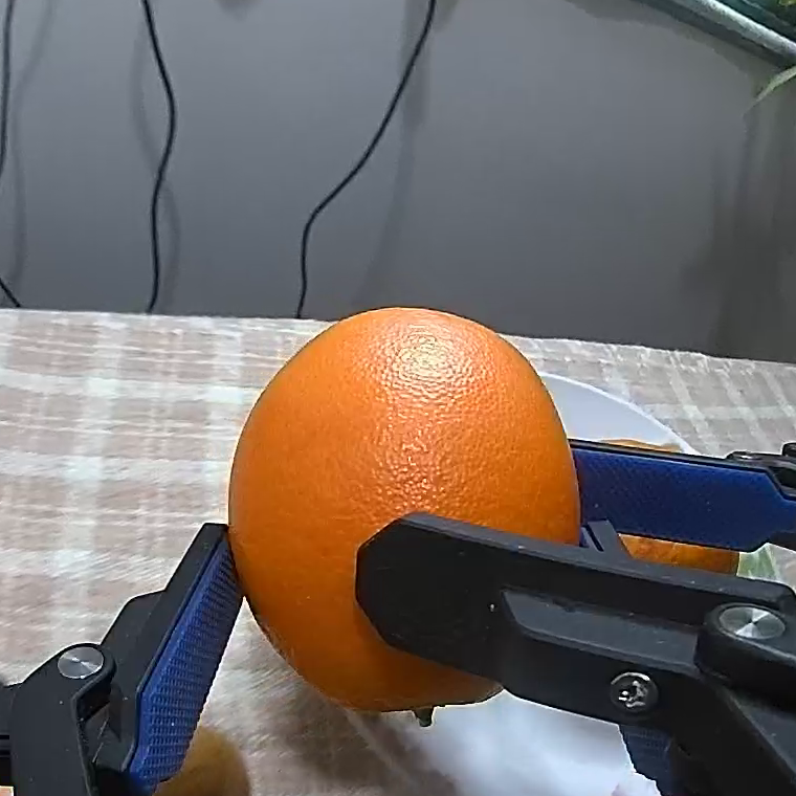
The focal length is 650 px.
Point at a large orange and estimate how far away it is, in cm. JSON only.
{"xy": [405, 410], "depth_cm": 9.6}
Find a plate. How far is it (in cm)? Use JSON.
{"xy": [533, 773], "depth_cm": 15.4}
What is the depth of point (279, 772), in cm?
15.1
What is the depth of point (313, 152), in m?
0.417
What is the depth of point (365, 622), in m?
0.088
